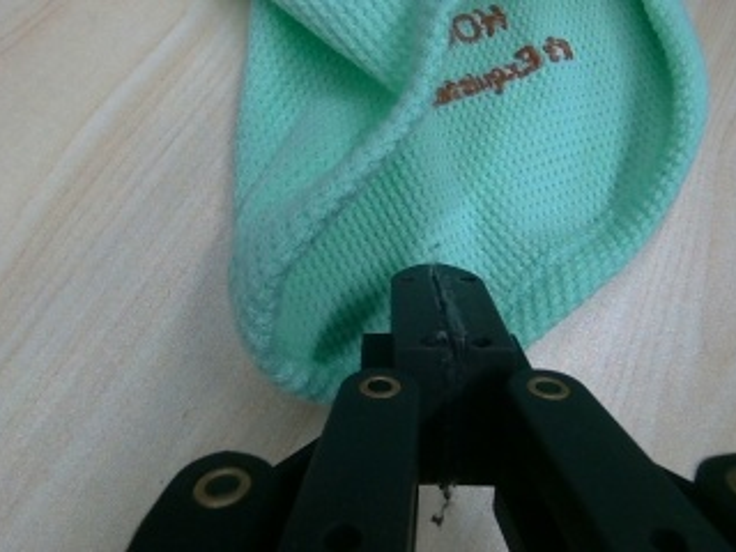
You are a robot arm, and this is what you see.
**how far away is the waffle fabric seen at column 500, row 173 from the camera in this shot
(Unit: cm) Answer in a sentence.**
The estimated depth of the waffle fabric seen at column 500, row 173 from the camera is 10.9 cm.

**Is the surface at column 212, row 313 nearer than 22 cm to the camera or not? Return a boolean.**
true

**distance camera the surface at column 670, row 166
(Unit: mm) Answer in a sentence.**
Looking through the camera, the surface at column 670, row 166 is about 125 mm away.

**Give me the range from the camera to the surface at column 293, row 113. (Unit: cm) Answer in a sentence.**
Relative to the camera, the surface at column 293, row 113 sits at a depth of 10.9 cm.

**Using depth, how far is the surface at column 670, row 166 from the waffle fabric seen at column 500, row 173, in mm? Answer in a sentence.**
The 3D distance between the surface at column 670, row 166 and the waffle fabric seen at column 500, row 173 comes to 52 mm.

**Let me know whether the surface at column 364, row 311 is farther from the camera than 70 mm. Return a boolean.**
true

